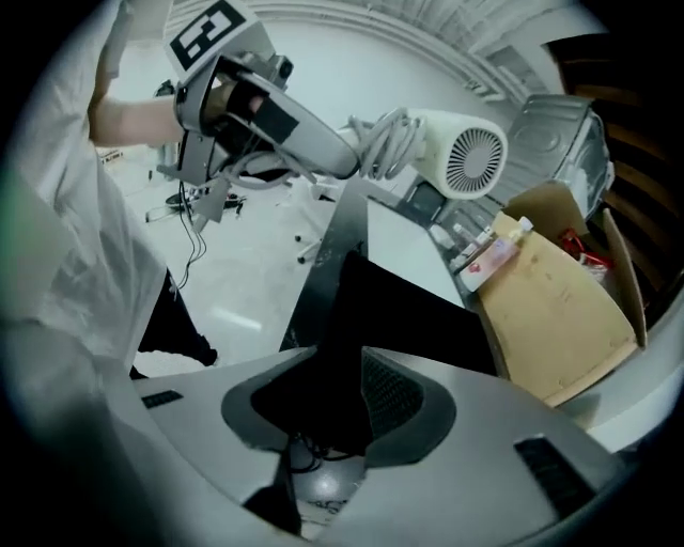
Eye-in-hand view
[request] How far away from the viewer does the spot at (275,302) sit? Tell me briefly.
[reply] The depth of the spot at (275,302) is 1053 millimetres.
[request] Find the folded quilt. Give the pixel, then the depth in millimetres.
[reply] I don't see any folded quilt in this image.
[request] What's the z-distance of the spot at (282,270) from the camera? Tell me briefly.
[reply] From the viewpoint of this photo, the spot at (282,270) is 1247 millimetres away.
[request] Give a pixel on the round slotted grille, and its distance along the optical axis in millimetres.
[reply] (476,161), 92 millimetres
